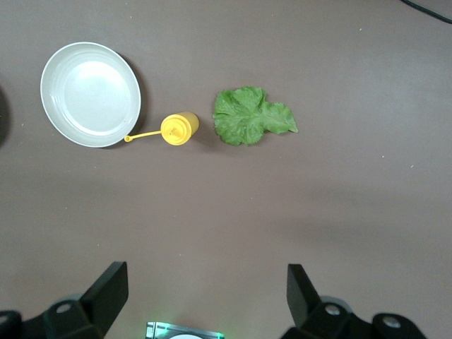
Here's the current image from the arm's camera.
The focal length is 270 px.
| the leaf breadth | 10.4 cm |
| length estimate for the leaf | 14.8 cm |
